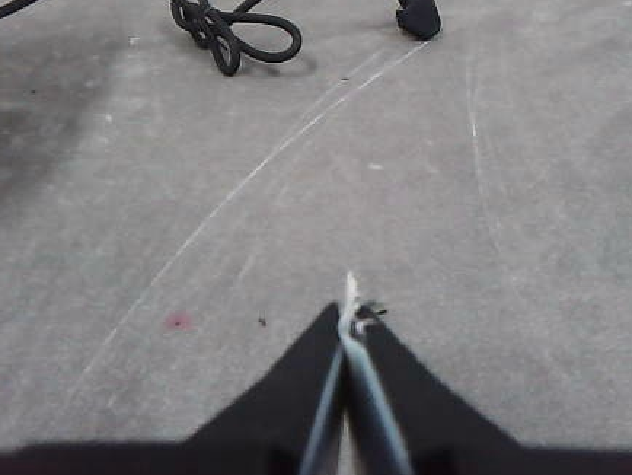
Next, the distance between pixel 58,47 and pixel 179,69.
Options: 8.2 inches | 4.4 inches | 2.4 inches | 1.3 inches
4.4 inches

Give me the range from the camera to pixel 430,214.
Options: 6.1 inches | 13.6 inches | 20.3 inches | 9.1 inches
13.6 inches

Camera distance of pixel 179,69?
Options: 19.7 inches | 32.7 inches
19.7 inches

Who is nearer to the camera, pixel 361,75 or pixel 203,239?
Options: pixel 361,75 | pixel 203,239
pixel 203,239

